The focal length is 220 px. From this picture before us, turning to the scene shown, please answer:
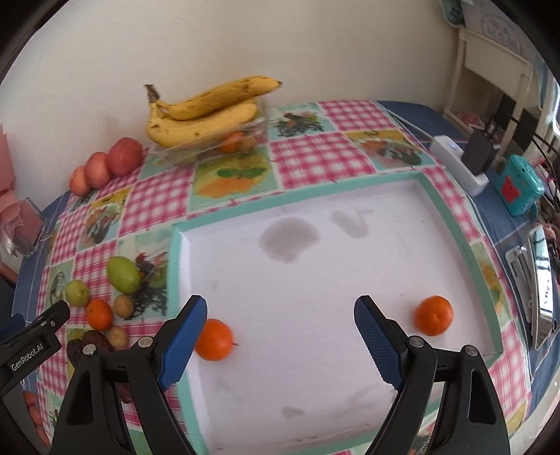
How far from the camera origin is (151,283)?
0.209 m

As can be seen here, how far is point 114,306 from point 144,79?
398 mm

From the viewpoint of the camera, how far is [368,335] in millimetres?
88

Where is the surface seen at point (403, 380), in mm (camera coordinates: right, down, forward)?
(43, 48, 53)

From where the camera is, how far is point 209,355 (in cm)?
14.3

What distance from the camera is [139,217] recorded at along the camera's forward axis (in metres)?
0.257

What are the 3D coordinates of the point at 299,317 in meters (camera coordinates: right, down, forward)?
(0.017, 0.065, 0.174)

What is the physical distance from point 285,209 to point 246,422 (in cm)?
20.8

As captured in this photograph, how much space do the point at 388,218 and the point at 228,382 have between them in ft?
0.739

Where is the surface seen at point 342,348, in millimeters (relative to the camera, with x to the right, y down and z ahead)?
(52, 89, 156)

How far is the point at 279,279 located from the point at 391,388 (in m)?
0.145

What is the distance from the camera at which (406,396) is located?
43mm

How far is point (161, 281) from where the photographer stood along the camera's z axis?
20.9cm

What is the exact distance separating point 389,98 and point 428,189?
0.337m

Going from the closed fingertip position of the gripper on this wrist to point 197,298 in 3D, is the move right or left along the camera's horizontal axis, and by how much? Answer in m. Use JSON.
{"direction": "left", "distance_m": 0.044}

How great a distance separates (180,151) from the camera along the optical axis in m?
0.256

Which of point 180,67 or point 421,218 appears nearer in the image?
point 421,218

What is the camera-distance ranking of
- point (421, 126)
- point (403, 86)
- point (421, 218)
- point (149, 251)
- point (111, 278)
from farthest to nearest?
1. point (403, 86)
2. point (421, 126)
3. point (149, 251)
4. point (421, 218)
5. point (111, 278)

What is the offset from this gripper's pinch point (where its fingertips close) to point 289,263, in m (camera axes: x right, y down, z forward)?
(0.008, -0.015, 0.071)

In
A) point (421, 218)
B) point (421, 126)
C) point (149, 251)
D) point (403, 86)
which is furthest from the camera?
point (403, 86)

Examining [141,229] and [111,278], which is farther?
[141,229]

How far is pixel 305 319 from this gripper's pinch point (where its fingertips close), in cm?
5.7

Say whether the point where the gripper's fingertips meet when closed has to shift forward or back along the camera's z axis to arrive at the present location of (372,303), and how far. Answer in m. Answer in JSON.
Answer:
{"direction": "back", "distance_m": 0.034}

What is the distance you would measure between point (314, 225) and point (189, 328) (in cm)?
16.2

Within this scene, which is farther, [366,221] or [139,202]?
[139,202]

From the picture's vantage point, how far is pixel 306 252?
20.4 centimetres

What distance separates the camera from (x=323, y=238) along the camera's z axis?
0.209 meters
